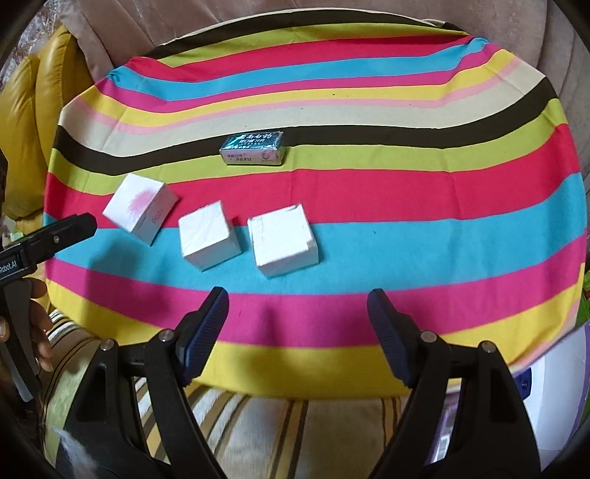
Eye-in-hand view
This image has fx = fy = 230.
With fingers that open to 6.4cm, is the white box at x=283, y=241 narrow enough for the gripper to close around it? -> Yes.
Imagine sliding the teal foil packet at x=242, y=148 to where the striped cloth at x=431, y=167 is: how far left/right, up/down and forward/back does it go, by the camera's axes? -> Right: 21.2cm, down: 1.6cm and back: 0.7cm.
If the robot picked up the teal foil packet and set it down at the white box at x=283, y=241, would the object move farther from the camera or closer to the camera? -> Closer.
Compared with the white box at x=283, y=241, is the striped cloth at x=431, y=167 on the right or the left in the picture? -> Right.
